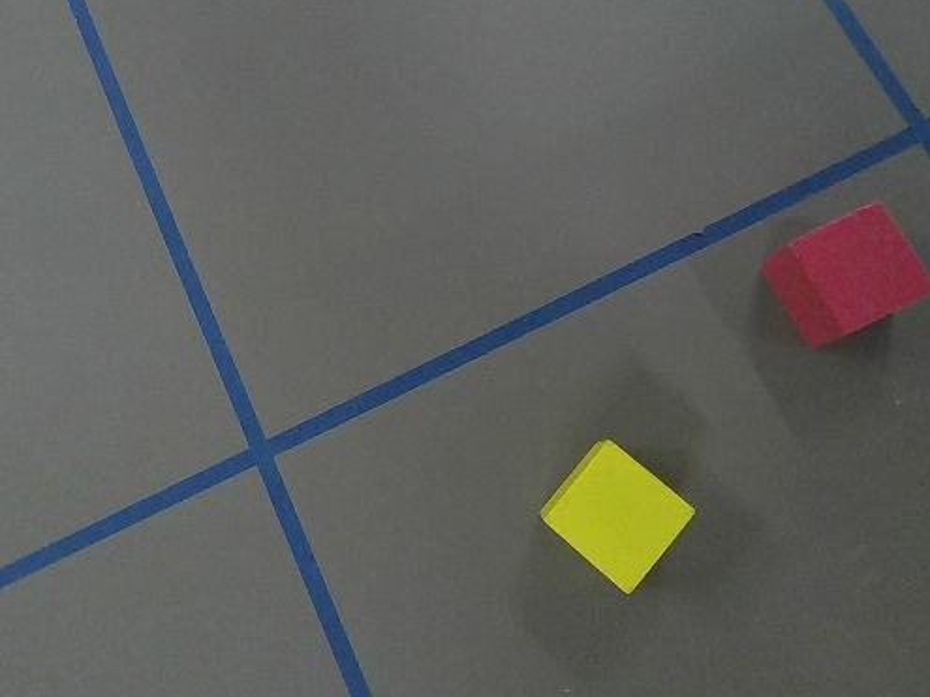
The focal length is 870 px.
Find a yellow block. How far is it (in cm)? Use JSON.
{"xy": [609, 510], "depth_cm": 40.3}
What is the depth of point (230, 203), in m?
0.512
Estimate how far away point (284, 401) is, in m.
0.483
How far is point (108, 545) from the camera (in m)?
0.476
